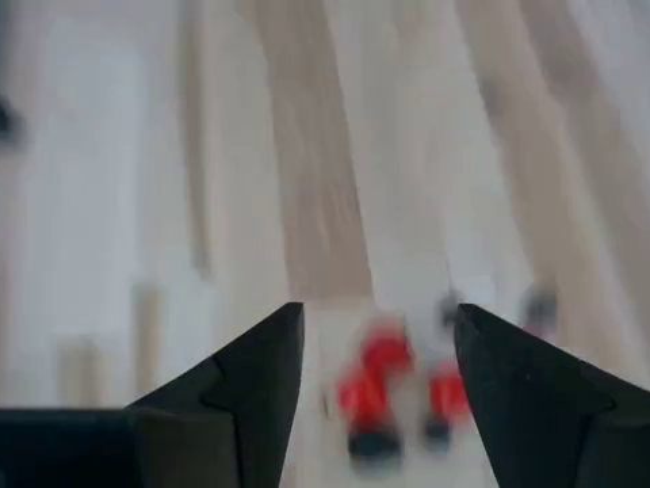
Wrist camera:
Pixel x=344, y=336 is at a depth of 23.2 cm.
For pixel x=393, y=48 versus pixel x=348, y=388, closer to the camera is pixel x=348, y=388.
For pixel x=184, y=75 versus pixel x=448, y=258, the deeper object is pixel x=184, y=75.
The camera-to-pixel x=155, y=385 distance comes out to 23.2 cm.
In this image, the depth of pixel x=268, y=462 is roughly 7.5 cm.
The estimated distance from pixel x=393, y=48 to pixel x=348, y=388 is 21.9 cm.
